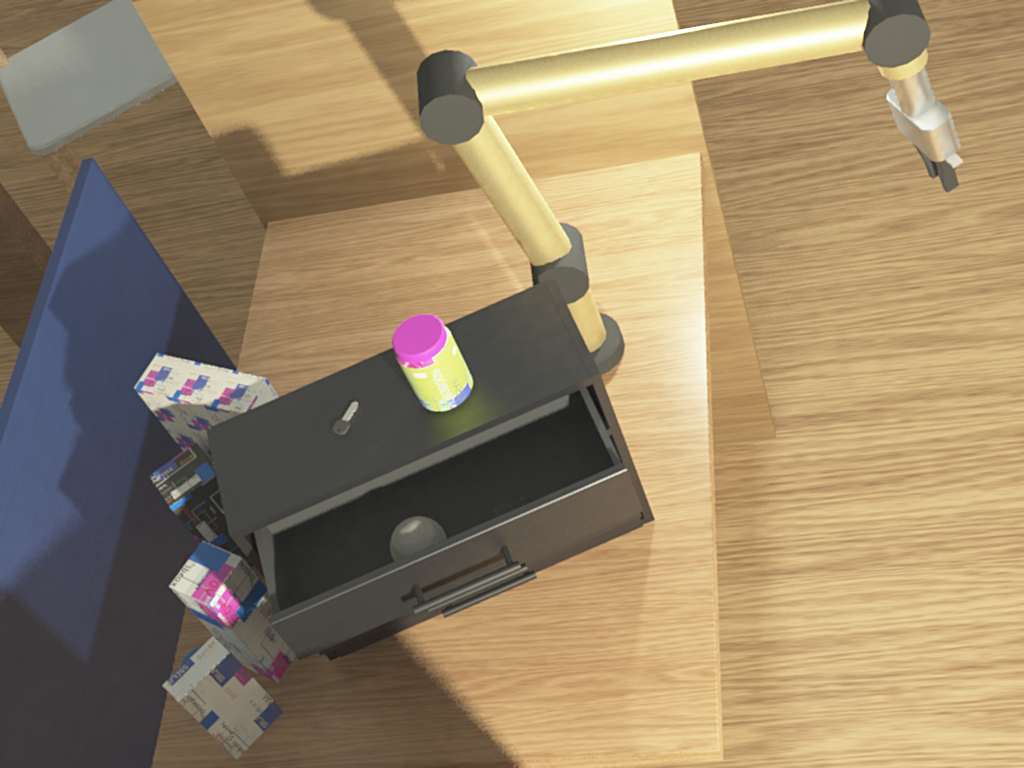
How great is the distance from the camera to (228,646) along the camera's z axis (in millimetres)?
1940

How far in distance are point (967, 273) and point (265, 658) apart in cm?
179.4

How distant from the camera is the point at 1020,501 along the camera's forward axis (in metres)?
2.715

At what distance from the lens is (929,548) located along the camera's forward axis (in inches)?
106.63

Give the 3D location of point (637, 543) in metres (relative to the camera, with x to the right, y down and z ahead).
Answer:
(0.164, 0.209, 1.941)

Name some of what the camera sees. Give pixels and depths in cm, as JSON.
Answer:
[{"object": "jar", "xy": [432, 362], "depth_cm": 167.3}]

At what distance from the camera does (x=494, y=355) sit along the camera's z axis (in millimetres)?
1774

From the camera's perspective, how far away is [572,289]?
6.532 feet

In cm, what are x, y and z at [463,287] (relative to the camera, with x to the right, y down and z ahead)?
(-7.5, -15.0, 231.0)

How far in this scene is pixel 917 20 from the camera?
1.697m

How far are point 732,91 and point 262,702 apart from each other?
2.196 metres

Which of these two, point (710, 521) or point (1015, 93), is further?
point (1015, 93)

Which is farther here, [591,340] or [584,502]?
[591,340]

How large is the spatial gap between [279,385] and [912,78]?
104.8 centimetres

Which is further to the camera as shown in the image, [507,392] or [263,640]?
[263,640]

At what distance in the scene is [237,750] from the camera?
1902mm

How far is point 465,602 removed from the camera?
6.180 feet

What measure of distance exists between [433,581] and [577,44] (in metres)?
0.904
